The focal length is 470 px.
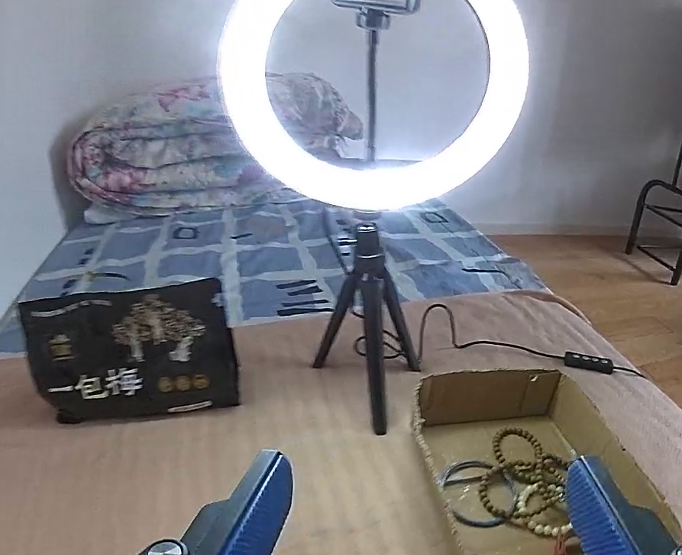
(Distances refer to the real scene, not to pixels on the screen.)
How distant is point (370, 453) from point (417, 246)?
0.589 m

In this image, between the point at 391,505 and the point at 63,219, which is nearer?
the point at 391,505

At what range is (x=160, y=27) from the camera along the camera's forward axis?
1.302 meters

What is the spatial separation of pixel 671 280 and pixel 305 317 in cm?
168.8

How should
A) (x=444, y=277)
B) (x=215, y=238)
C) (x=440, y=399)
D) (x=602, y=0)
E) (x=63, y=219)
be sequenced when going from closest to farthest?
(x=440, y=399), (x=444, y=277), (x=215, y=238), (x=63, y=219), (x=602, y=0)

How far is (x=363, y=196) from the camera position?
417mm

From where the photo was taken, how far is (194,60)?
1381mm

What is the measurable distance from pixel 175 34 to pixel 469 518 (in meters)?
1.547

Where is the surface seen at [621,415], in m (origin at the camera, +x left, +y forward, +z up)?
(-0.325, 0.462, -0.157)

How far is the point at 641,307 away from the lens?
1.404 m

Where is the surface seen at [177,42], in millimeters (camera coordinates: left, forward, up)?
(557, 1340, 769)

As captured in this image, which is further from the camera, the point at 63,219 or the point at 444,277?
the point at 63,219

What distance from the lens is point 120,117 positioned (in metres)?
0.995

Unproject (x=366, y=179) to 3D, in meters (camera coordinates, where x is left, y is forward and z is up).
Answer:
(-0.021, 0.411, 0.087)

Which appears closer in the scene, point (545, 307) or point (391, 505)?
point (391, 505)

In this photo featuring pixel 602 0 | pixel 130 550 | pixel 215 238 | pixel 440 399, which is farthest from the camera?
pixel 602 0

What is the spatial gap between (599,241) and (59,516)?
7.340ft

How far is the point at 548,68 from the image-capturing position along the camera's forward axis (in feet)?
5.470

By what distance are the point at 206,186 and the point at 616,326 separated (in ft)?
4.155

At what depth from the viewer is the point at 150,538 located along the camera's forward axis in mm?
336

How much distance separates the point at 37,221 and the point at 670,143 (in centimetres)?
258.3

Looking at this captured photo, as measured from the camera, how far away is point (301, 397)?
0.511 meters

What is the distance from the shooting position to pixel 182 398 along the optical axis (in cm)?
47.2
